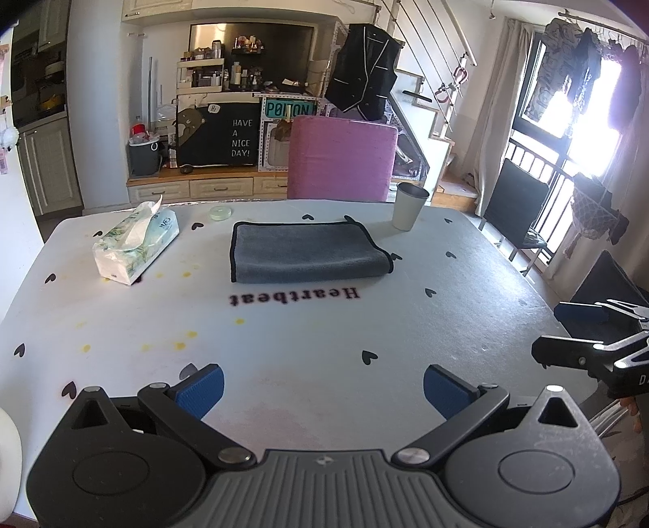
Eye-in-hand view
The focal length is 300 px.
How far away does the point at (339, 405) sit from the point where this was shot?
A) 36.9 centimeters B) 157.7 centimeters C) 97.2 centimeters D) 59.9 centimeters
A
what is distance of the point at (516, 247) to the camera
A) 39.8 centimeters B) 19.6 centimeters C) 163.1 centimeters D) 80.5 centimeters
C
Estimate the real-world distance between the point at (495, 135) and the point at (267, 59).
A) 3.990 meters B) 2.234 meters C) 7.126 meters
B
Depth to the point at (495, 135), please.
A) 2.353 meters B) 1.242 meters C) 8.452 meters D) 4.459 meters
A
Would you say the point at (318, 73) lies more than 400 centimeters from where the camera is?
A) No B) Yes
A
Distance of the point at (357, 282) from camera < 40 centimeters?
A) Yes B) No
B
